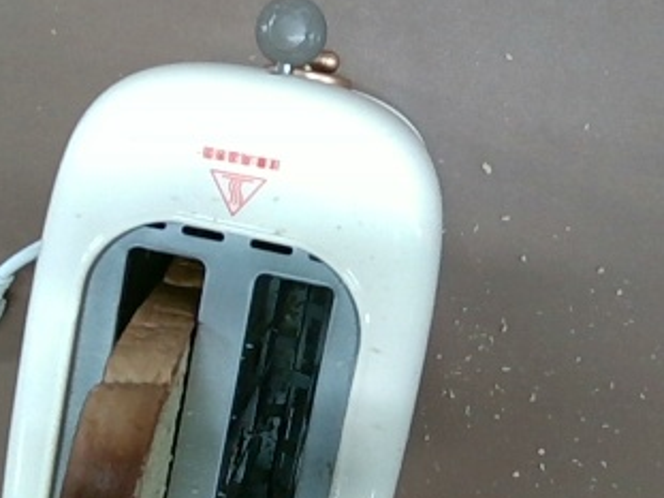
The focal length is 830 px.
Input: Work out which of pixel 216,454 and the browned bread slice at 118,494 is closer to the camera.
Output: the browned bread slice at 118,494
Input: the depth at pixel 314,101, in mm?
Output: 258 millimeters
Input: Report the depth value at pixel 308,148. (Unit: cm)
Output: 25.2 centimeters
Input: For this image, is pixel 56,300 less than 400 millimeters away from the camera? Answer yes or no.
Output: yes
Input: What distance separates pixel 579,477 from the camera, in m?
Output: 0.429 meters
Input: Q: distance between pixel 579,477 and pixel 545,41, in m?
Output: 0.222 meters
